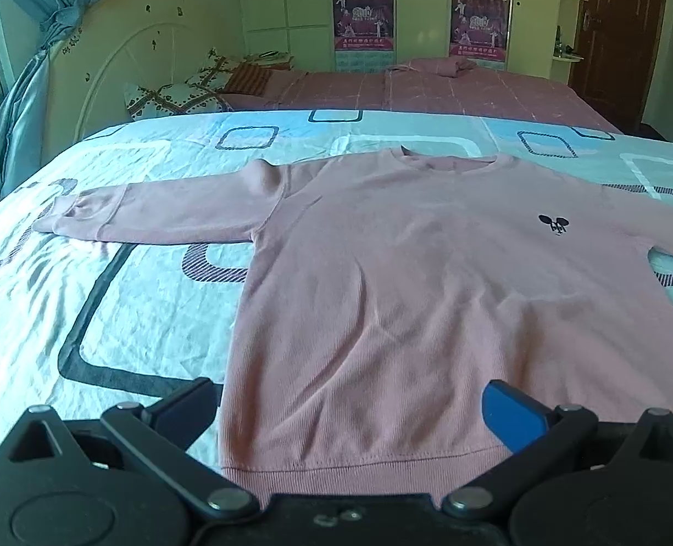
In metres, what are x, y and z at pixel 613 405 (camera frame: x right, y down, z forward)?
(0.182, 0.087, 0.216)

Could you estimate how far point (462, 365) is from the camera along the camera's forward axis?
0.26m

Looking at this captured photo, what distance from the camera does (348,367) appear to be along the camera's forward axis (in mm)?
267

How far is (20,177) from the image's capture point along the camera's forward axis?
628mm

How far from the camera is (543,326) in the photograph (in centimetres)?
27.0

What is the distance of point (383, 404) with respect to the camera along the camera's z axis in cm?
24.3

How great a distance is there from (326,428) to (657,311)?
0.920 ft

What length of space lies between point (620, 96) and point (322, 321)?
8.291ft

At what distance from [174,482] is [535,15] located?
211.8 cm

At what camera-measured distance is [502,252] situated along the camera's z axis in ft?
1.10

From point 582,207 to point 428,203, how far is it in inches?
6.66

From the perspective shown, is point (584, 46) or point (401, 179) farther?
point (584, 46)

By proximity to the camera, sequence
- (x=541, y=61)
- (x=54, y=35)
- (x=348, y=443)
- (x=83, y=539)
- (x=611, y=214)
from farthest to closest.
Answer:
(x=541, y=61) > (x=54, y=35) > (x=611, y=214) > (x=348, y=443) > (x=83, y=539)

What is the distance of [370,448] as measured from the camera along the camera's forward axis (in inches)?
8.71

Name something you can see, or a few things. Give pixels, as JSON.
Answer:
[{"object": "pink sweatshirt", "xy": [417, 286]}]

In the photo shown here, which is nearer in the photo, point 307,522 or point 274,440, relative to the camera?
point 307,522

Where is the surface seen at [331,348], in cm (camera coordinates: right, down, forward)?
(-0.4, 5.2, 28.1)

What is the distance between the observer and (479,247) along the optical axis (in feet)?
1.12
